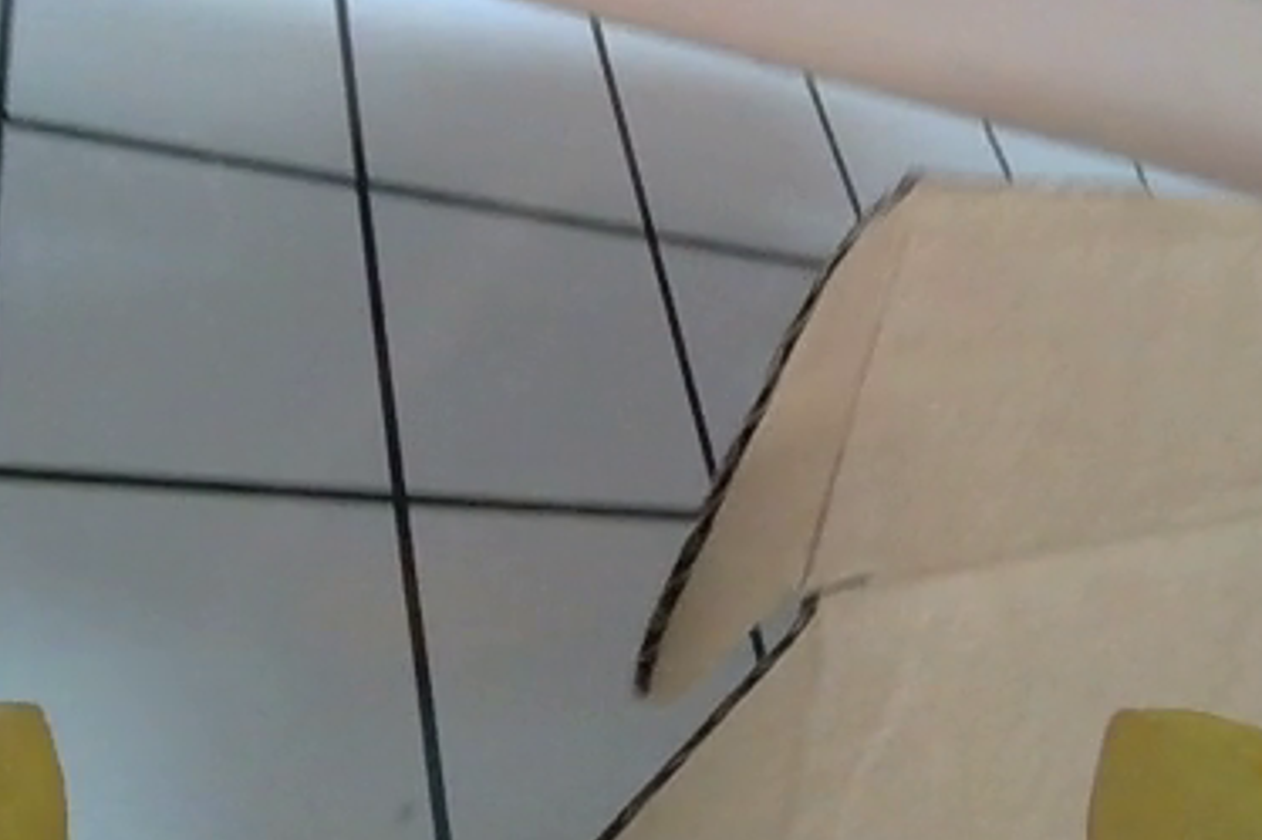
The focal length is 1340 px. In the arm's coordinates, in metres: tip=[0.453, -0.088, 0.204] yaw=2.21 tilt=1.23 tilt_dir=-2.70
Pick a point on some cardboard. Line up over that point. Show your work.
Cardboard: at (1084, 457)
Spot straight below the gripper: below the image
Offset right in the image ≈ 0.083 m
Offset up in the image ≈ 0.062 m
Image right, in the arm's axes = (cos(yaw), sin(yaw)) = (cos(2.21), sin(2.21)) = (-0.597, 0.803)
Image up, in the arm's axes = (-sin(yaw), cos(yaw)) = (-0.803, -0.597)
Move = offset right × image right + offset up × image up = 0.083 × (-0.597, 0.803) + 0.062 × (-0.803, -0.597) = (-0.099, 0.030) m
Goal = tip + move = (0.453, -0.088) + (-0.099, 0.030) = (0.354, -0.058) m
Length of the move = √((-0.099)² + 0.030²) = 0.103 m
Lined up to begin with (within 0.02 m)? 0.103 ≥ 0.02, so no
